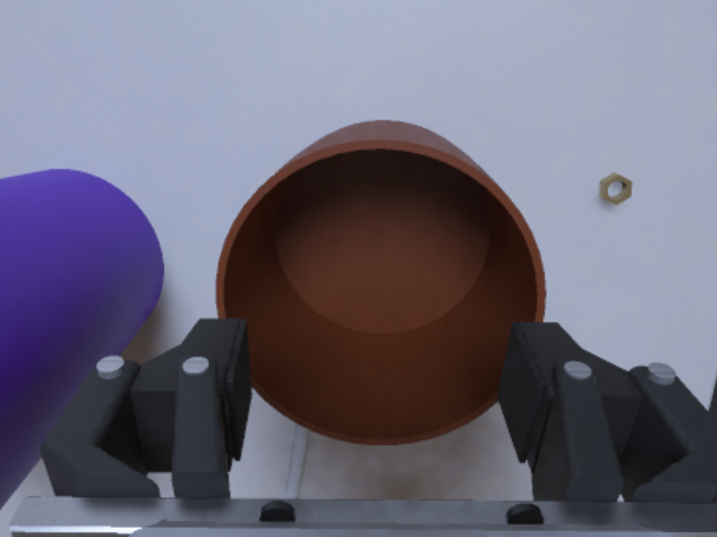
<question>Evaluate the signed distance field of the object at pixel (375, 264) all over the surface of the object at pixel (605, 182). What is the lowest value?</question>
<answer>3.8 centimeters</answer>
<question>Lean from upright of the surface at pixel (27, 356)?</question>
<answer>3°</answer>
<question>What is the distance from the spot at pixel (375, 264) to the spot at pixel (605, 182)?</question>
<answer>8.8 centimeters</answer>
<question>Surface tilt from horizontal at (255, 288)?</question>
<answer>89°</answer>
